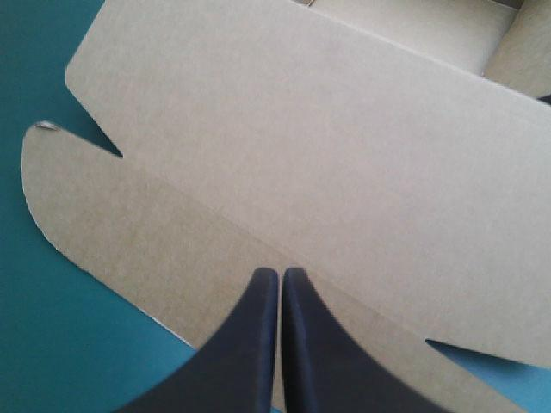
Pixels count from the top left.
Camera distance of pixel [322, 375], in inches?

Approximately 2.7 inches.

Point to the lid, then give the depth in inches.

[327, 146], 13.9 inches

